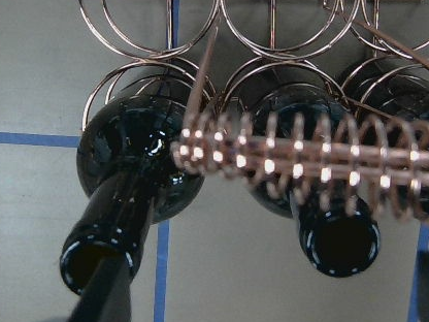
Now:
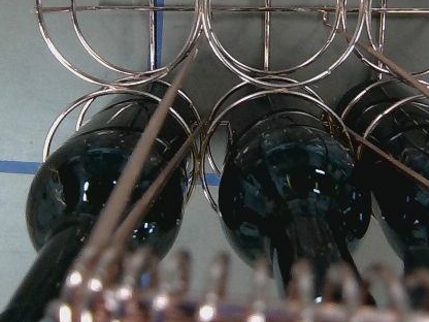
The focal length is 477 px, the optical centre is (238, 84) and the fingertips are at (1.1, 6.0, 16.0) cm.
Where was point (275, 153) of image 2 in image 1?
[285, 111]
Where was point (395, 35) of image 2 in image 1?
[388, 18]
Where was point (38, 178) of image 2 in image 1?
[86, 134]
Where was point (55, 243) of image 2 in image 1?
[106, 185]
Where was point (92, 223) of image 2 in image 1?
[136, 163]
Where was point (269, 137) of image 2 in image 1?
[279, 99]
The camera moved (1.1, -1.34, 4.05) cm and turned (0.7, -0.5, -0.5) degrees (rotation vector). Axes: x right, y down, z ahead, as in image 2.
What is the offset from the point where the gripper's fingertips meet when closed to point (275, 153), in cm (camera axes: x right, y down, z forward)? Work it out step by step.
Match in image 1: (285, 111)
Lens distortion: small
Without the rotation = (285, 111) rotated by (-0.7, 0.5, 0.5) degrees = (289, 117)
Shift in y = 117 - 153 = -36 px
Pixels from centre = 117 - 84 = 33 px
Depth = (focal length × move down - pixels from centre × move ahead) / shift = (477 × (-1.34) - 33 × 4.05) / (-36) = (-639.18 - 133.65) / (-36) = -772.83 / (-36) = 21.5 cm
Right of the camera = (x - centre x) × depth / focal length = (275 - 238) × 21.5 / 477 = 1.7 cm
Down from the camera = (y - centre y) × depth / focal length = (153 - 84) × 21.5 / 477 = 3.1 cm
From the fingertips = (right, down, depth) - fingertips = (1.7, 3.1, 21.5) - (1.1, 6.0, 16.0) = (0.6, -2.9, 5.5) cm
Between the fingers? no
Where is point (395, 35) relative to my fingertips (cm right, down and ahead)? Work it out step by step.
Match in image 1: (388, 18)
Lens distortion: small, but the shift is too small to rely on once the turn is undone
Depth ≈ 36.4 cm
Right of the camera = (x - centre x) × depth / focal length = (395 - 238) × 36.4 / 477 = 12.0 cm
Down from the camera = (y - centre y) × depth / focal length = (35 - 84) × 36.4 / 477 = -3.7 cm
From the fingertips = (right, down, depth) - fingertips = (12.0, -3.7, 36.4) - (1.1, 6.0, 16.0) = (10.9, -9.7, 20.4) cm
Between the fingers? no
